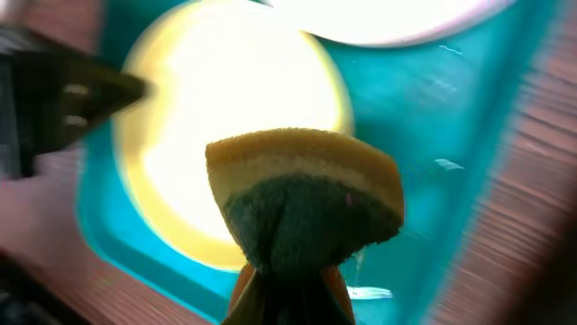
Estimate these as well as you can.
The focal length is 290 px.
Question: Range to the spot at pixel (413, 13) (inches)?
Answer: Roughly 6.4 inches.

Question: I want to know how far the spot at pixel (434, 254) is from the camera. Report lengths in inches.
Answer: 7.1 inches from the camera.

Question: what depth is the spot at pixel (571, 187) at
Report lengths in inches.
Answer: Depth: 6.1 inches.

